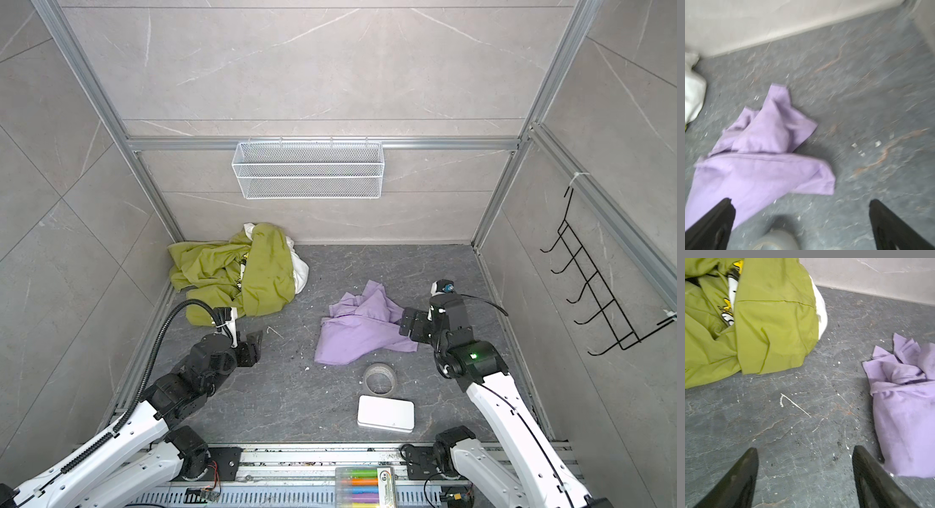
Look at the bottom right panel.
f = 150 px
Lateral shift needed to align the end effector with the cloth near (922,411)? Use centimeters. Digits only. Use signs: + is right.
Answer: +19.3
